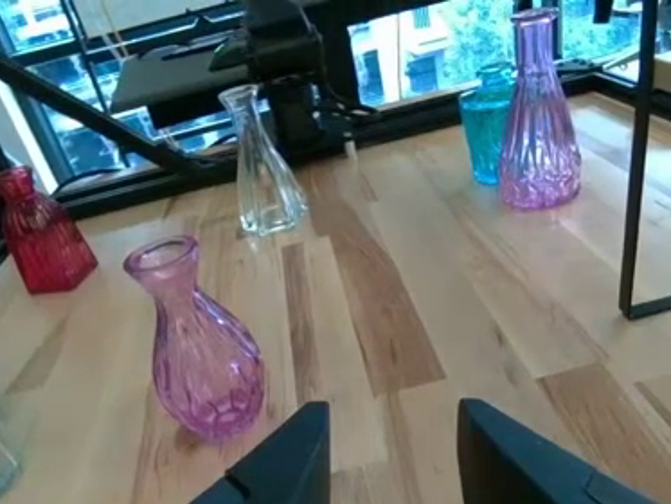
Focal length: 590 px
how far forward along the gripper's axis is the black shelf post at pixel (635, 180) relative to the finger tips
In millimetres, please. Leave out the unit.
211
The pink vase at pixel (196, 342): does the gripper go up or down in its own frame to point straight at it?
down
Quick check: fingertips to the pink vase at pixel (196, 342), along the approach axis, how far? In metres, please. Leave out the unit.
0.184
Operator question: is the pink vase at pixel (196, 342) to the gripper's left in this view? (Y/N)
Y
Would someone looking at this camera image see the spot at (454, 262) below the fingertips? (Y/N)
N
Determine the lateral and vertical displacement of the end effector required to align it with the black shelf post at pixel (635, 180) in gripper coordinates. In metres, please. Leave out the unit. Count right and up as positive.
(+0.141, +0.020)
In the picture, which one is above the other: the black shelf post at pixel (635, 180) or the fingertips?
the black shelf post at pixel (635, 180)
